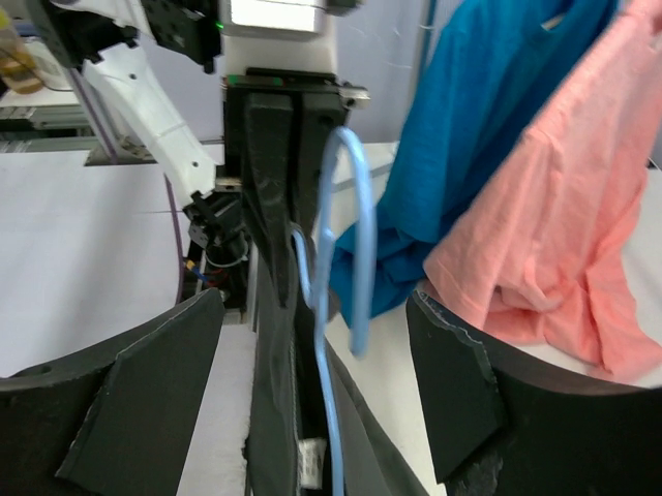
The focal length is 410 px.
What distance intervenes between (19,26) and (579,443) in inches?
48.03

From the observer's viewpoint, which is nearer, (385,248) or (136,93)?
(136,93)

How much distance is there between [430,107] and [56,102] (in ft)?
2.877

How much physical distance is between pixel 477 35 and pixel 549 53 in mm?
228

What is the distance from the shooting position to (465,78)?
35.7 centimetres

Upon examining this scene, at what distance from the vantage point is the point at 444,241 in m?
0.402

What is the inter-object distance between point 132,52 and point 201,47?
24.8 centimetres

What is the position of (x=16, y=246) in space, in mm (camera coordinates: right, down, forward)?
(-528, -13, 670)

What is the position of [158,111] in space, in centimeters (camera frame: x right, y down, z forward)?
(-20.8, -17.3, 48.4)

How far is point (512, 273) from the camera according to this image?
44.2cm

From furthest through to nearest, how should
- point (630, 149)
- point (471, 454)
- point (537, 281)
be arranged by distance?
point (630, 149)
point (537, 281)
point (471, 454)

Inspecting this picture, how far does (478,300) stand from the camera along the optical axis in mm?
389

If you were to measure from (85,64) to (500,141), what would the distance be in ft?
1.745

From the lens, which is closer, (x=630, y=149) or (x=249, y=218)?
(x=249, y=218)

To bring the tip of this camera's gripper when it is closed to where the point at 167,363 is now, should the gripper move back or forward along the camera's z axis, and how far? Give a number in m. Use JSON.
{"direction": "back", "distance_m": 0.050}

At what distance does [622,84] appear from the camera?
1.205 feet

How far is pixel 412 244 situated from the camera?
0.577 metres

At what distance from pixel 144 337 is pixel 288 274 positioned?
14.7 cm

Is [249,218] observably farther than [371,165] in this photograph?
No

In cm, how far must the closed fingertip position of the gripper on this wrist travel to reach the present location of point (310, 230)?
9.7

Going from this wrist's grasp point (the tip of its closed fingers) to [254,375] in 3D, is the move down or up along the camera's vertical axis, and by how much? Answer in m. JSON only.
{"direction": "down", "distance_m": 0.137}

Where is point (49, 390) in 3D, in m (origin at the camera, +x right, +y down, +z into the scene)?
(-0.041, 0.020, 0.058)

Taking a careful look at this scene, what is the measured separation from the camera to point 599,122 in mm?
382

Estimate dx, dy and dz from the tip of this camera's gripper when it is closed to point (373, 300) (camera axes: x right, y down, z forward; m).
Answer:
(0.067, 0.049, 0.426)

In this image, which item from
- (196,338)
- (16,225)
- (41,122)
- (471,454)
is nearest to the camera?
(471,454)

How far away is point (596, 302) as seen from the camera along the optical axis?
0.548 meters

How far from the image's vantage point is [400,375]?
0.520 meters
